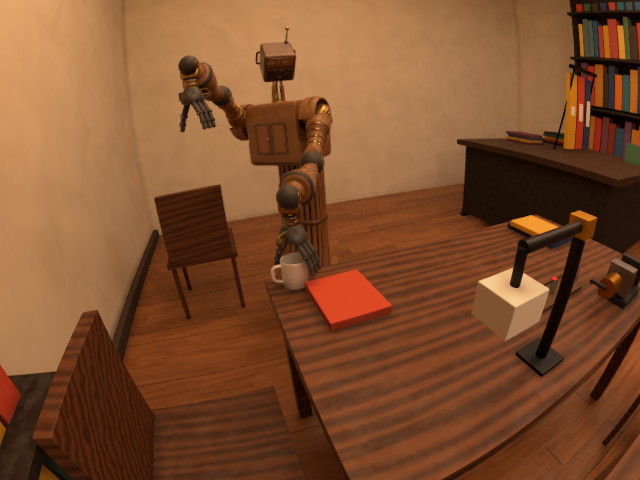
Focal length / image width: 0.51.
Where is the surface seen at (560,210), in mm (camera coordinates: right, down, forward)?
(2114, -259, 2288)

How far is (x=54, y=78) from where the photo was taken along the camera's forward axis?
1287 millimetres

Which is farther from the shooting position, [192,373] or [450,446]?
[192,373]

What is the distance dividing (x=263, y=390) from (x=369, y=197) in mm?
3761

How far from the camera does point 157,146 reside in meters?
3.342

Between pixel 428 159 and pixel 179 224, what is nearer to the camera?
pixel 179 224

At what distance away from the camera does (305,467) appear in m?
1.117

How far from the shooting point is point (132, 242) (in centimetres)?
273.6

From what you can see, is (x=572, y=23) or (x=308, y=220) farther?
(x=572, y=23)

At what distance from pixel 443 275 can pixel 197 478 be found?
1018 millimetres

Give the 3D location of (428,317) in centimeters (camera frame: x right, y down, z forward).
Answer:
(30.9, 22.1, 86.8)

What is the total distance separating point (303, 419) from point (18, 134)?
6.258 feet

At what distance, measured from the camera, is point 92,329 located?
2.115ft

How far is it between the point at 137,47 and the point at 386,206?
143.73 inches

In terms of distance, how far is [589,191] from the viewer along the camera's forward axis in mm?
1959

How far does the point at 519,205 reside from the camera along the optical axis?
2.755 m

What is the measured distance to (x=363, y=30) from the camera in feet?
11.726

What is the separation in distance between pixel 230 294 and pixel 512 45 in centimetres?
599.3

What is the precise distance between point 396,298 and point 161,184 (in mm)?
3431

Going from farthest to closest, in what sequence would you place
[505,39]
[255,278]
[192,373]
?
[505,39] > [255,278] > [192,373]

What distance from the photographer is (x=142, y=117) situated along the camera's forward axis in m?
3.155

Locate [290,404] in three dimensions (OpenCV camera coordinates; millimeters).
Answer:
(-145, 809, 1446)

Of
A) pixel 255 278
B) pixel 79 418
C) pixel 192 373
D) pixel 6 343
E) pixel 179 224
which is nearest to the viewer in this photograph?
pixel 79 418
